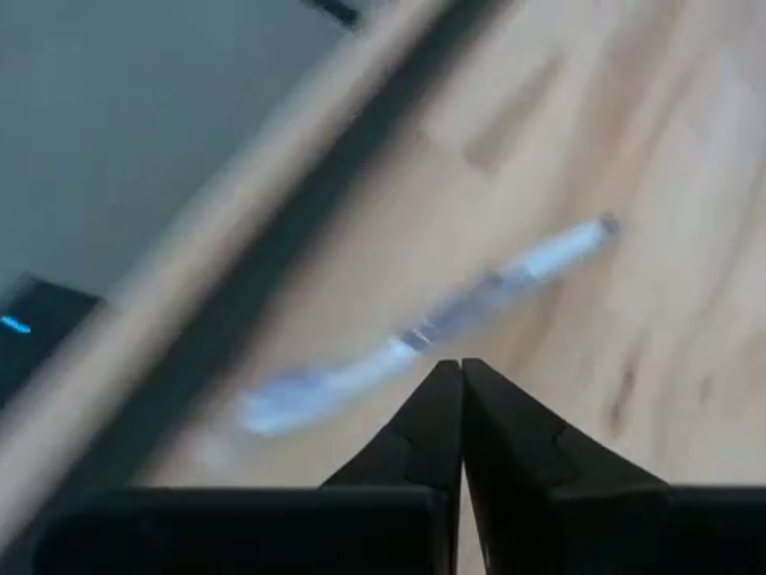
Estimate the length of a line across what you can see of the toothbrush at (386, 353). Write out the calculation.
Physical span ≈ 17.6 cm
Opposite edges: (243, 426), (602, 245)
Span in the image = √((602 − 243)² + (426 − 245)²) = 402 px
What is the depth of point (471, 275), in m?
0.225
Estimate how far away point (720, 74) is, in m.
0.303
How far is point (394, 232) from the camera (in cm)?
22.4
